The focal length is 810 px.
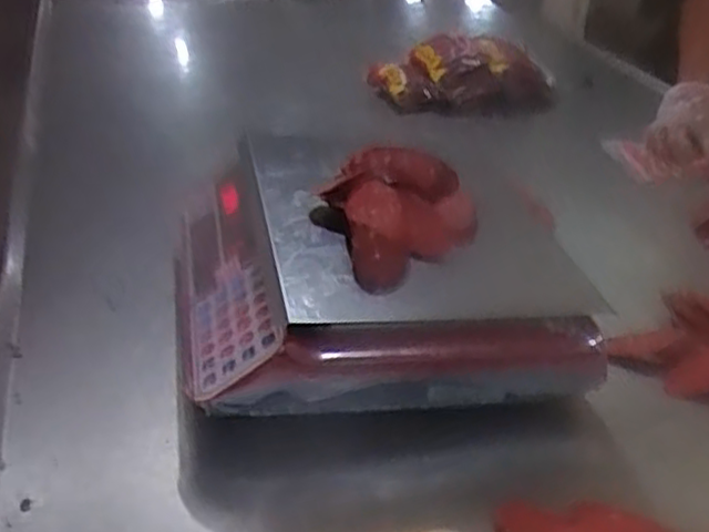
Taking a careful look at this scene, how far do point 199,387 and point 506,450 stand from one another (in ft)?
0.792

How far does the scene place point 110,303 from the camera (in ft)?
2.422

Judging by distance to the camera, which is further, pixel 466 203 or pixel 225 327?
pixel 466 203

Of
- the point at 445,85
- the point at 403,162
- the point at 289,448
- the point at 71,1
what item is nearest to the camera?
the point at 289,448

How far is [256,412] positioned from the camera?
59.8 cm

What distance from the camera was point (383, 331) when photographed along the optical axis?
60.4cm

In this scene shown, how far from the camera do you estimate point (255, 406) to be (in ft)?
1.954

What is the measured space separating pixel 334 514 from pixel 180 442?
12.8 centimetres

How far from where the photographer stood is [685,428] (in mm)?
679

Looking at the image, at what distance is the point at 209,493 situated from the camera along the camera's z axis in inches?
23.95

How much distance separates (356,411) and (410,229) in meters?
0.157

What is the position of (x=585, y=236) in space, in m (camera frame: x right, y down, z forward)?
(0.338, -0.043, 1.185)

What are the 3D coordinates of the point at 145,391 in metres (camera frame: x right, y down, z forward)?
(-0.168, 0.101, 0.654)

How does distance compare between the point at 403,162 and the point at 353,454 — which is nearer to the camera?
the point at 353,454

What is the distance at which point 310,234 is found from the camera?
671 millimetres

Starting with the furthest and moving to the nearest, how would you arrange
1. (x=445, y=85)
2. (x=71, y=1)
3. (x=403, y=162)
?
(x=71, y=1) → (x=445, y=85) → (x=403, y=162)

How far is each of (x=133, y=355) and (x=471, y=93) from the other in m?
0.885

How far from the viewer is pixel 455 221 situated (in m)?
0.742

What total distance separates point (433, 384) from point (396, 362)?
0.122 ft

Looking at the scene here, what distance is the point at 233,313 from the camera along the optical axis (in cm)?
65.6

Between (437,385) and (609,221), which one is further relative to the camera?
(609,221)

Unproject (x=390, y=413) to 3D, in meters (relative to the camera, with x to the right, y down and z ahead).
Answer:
(0.028, 0.114, 0.623)

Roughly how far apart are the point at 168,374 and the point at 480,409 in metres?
0.254
